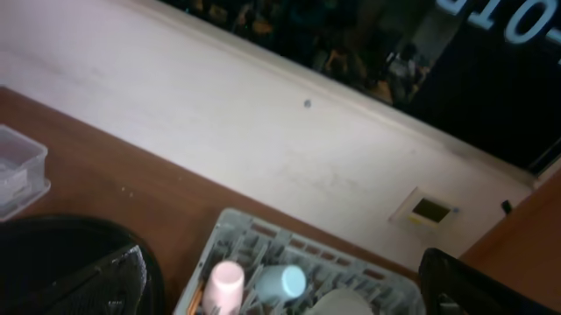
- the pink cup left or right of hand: left
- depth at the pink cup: 0.481 metres
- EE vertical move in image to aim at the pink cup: down
